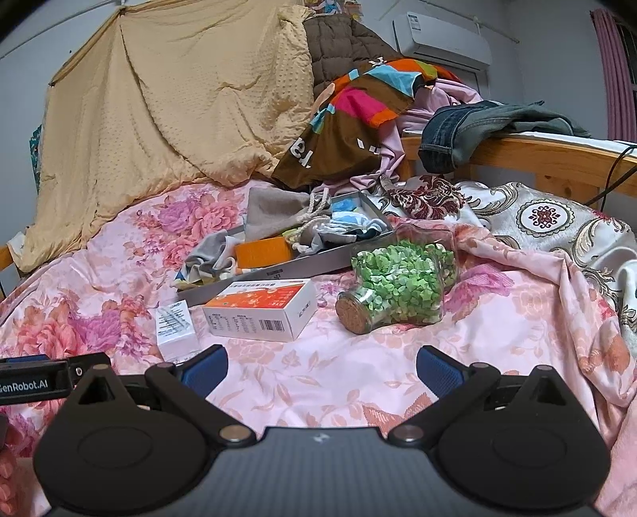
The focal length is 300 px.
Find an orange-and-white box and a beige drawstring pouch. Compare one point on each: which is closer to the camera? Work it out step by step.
Orange-and-white box: pixel (263, 310), depth: about 32.5 cm
Beige drawstring pouch: pixel (279, 209), depth: about 45.1 cm
Compare the depths: 32.5 < 45.1
Answer: orange-and-white box
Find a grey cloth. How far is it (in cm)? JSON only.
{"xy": [215, 249], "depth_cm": 48.2}
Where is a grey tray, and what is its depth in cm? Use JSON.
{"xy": [319, 263], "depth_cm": 42.5}
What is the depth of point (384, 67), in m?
0.66
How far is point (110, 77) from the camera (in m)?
0.74
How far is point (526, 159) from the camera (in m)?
0.38
